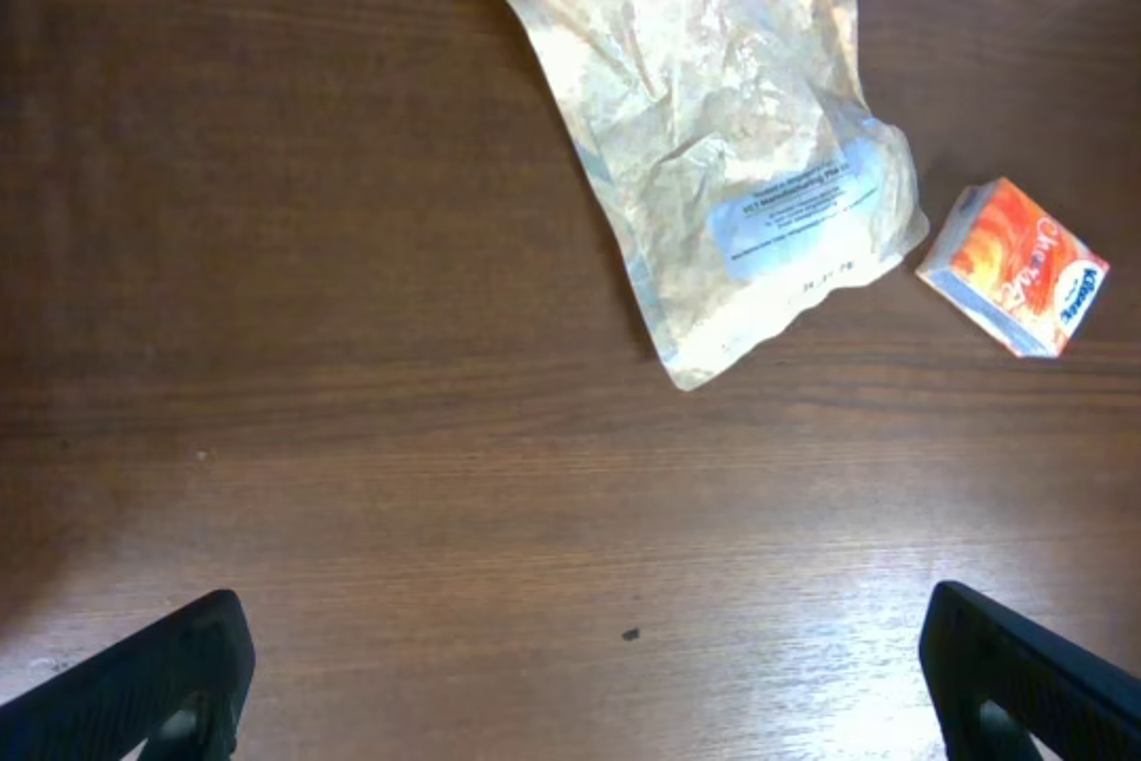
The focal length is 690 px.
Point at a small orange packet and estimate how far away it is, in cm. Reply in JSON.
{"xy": [1008, 265], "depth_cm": 30.8}
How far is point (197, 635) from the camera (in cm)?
8.3
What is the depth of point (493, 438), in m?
0.305
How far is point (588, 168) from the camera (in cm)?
29.3
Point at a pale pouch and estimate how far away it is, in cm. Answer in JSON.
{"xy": [751, 172], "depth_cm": 28.4}
